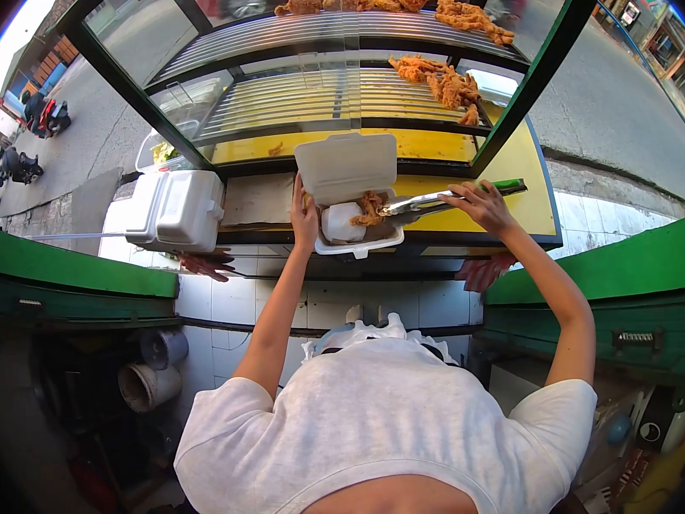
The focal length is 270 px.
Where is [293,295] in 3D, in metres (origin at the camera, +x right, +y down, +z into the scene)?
(-0.087, 0.070, 0.467)

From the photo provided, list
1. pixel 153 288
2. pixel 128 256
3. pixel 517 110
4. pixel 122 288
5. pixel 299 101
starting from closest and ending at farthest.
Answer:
pixel 517 110, pixel 299 101, pixel 122 288, pixel 153 288, pixel 128 256

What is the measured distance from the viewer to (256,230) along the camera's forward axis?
22.68 inches

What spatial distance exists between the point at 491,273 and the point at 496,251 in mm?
114

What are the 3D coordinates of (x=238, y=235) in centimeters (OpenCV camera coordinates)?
(-24.3, -4.9, 58.1)

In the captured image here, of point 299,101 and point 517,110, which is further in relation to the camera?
point 299,101

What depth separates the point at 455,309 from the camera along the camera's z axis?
1.32 m

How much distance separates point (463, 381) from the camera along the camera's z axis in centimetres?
22.3

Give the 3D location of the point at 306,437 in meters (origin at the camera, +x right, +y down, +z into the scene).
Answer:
(-0.030, 0.149, 0.179)

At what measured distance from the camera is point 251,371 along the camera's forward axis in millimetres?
326

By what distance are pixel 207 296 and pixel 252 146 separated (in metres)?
1.07

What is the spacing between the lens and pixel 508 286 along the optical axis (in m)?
1.16

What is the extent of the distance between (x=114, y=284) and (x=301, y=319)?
1.00m

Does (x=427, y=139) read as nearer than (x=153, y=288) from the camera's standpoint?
Yes

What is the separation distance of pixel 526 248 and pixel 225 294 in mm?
1460

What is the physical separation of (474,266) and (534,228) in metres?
0.23

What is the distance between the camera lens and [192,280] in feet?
4.78

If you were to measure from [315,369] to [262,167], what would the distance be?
1.698ft

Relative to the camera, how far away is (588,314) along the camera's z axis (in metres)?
0.25

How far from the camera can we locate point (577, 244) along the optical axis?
1315mm

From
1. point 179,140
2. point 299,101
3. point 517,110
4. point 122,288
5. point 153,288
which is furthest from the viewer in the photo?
point 153,288

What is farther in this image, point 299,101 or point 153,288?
point 153,288

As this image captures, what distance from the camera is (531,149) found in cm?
58.1
